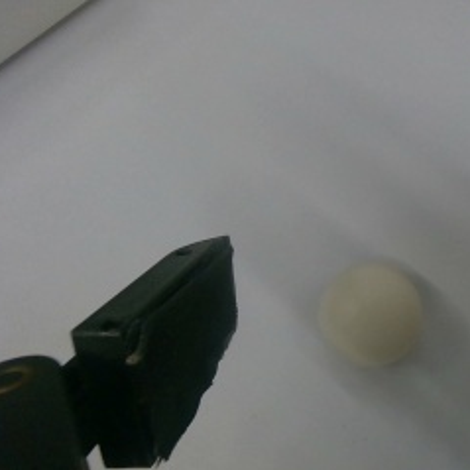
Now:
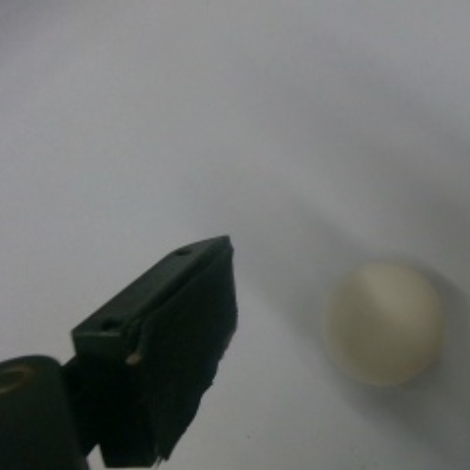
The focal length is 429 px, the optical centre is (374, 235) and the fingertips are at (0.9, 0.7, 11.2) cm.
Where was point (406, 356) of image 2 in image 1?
[392, 343]
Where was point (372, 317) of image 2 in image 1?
[363, 309]
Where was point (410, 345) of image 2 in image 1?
[395, 333]
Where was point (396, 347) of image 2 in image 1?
[383, 334]
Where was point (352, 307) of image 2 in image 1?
[347, 302]
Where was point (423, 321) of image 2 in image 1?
[408, 316]
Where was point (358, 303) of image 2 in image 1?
[352, 299]
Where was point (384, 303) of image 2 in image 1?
[375, 300]
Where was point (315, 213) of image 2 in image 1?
[314, 221]
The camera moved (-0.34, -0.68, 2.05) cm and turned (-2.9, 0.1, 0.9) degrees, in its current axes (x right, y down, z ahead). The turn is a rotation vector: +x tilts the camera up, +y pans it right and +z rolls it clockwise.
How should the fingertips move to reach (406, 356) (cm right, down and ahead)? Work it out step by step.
Match in image 1: (392, 343)
Lens distortion: small
Without the rotation = (392, 343) rotated by (2.9, -0.1, -0.9) degrees = (393, 320)
Disparity in y = 320 - 356 = -36 px
Pixels from centre = 320 - 235 = 85 px
Depth = (focal length · move down - pixels from centre · move ahead) / disparity = (429 · (-0.68) - 85 · 2.05) / (-36) = (-291.72 - 174.25) / (-36) = -465.97 / (-36) = 12.9 cm
Right of the camera = (x - centre x) · depth / focal length = (406 - 374) · 12.9 / 429 = 1.0 cm
Down from the camera = (y - centre y) · depth / focal length = (356 - 235) · 12.9 / 429 = 3.6 cm
From the fingertips = (right, down, depth) - fingertips = (1.0, 3.6, 12.9) - (0.9, 0.7, 11.2) = (0.1, 2.9, 1.7) cm
Would the fingertips close on that exact spot? no
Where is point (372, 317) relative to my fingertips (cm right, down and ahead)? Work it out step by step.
Match in image 1: (363, 309)
Lens distortion: small
Without the rotation = (363, 309) rotated by (2.9, -0.1, -0.9) degrees = (363, 287)
Disparity in y = 287 - 317 = -30 px
Pixels from centre = 287 - 235 = 52 px
Depth = (focal length · move down - pixels from centre · move ahead) / disparity = (429 · (-0.68) - 52 · 2.05) / (-30) = (-291.72 - 106.6) / (-30) = -398.32 / (-30) = 13.3 cm
Right of the camera = (x - centre x) · depth / focal length = (372 - 374) · 13.3 / 429 = -0.1 cm
Down from the camera = (y - centre y) · depth / focal length = (317 - 235) · 13.3 / 429 = 2.5 cm
From the fingertips = (right, down, depth) - fingertips = (-0.1, 2.5, 13.3) - (0.9, 0.7, 11.2) = (-1.0, 1.8, 2.1) cm
Would the fingertips close on that exact spot? no
